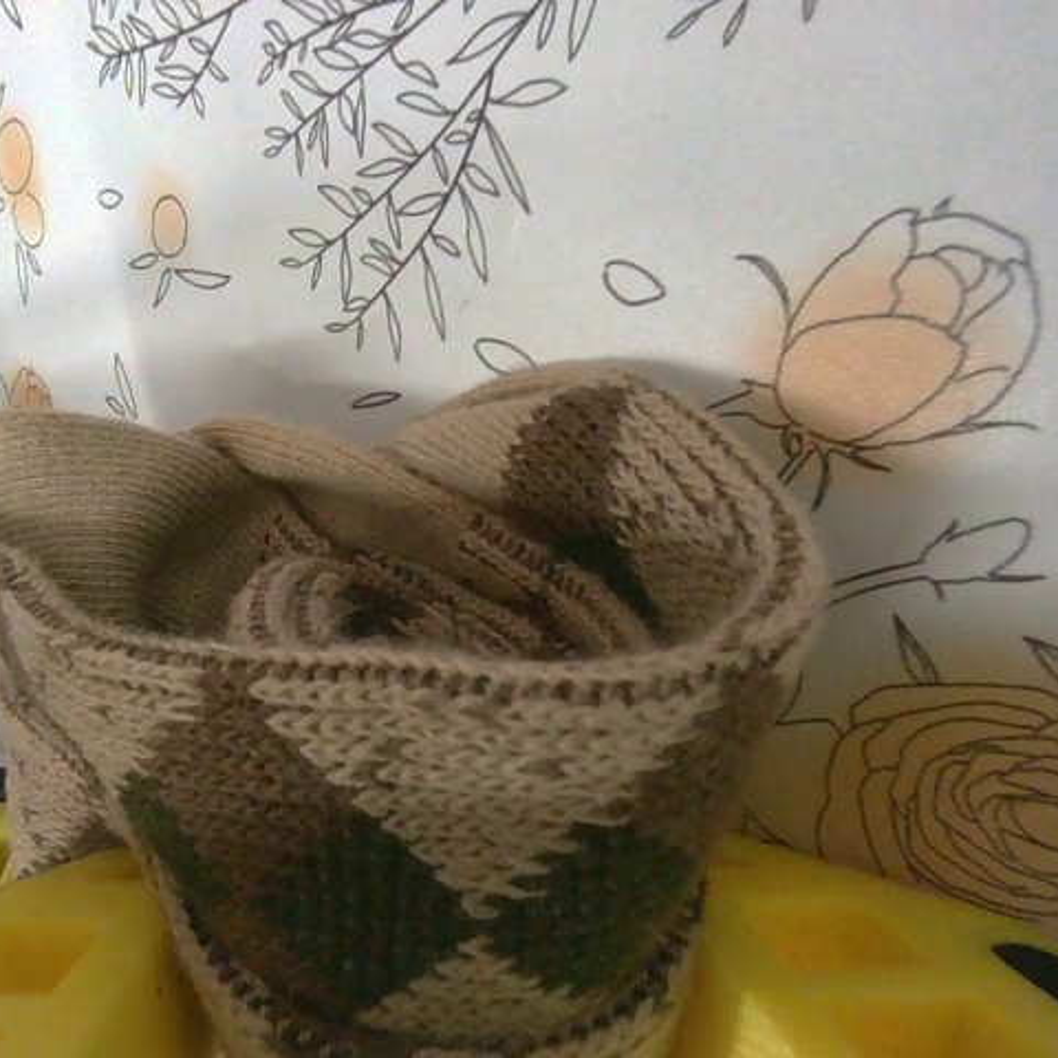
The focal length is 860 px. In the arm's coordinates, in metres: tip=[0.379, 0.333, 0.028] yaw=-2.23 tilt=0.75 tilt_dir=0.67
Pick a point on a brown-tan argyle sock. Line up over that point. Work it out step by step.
Brown-tan argyle sock: pixel (417, 704)
Spot straight below the gripper: (501, 799)
Gap right in the picture ~ 0.022 m (measured in the arm's xy plane; from this camera angle, the point appears left of the landing spot)
Gap up in the picture ~ 0.036 m
Picture right, in the arm's axes = (cos(yaw), sin(yaw)) = (cos(-2.23), sin(-2.23)) = (-0.612, -0.790)
Picture up, in the arm's axes = (-sin(yaw), cos(yaw)) = (0.790, -0.612)
Move = gap right * picture right + gap up * picture up = 0.022 * (-0.612, -0.790) + 0.036 * (0.790, -0.612) = (0.015, -0.039) m
Target = tip + move = (0.379, 0.333) + (0.015, -0.039) = (0.394, 0.294) m
Length of the move = sqrt(0.015**2 + (-0.039)**2) = 0.042 m
Lined up already (within 0.02 m)? 0.042 >= 0.02, so no
